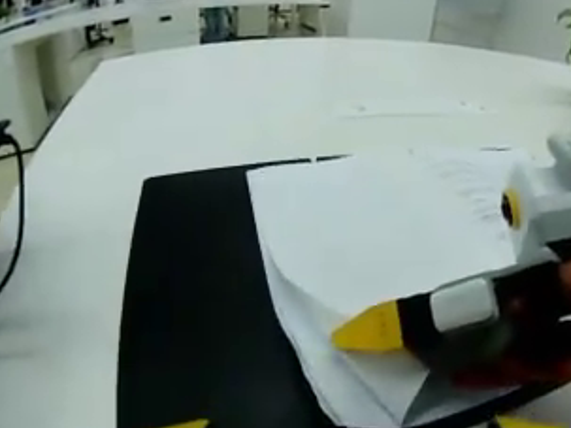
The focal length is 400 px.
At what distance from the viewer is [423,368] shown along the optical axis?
0.710 ft

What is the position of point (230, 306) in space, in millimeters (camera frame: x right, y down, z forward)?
(-39, 63, 269)

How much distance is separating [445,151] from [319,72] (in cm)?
37.7

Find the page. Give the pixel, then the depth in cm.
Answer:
[366, 238], 32.2 cm

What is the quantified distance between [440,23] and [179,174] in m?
3.702

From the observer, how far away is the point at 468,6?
2863 mm

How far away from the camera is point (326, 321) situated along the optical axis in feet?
0.830

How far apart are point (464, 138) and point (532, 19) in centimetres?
272.4

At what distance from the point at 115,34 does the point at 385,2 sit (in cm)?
430.1

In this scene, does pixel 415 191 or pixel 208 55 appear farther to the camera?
pixel 208 55

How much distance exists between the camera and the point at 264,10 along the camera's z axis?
183.23 inches

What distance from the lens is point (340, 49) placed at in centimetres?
93.1

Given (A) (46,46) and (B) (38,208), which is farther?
(A) (46,46)

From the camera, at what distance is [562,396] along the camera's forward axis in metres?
0.190

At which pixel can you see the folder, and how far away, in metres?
[187,304], 0.271 metres

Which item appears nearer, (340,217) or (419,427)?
(419,427)

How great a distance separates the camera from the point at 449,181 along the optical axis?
0.390 m

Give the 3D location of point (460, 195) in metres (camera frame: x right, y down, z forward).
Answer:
(0.175, -0.021, 0.371)

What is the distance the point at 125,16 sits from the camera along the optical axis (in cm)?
199.8
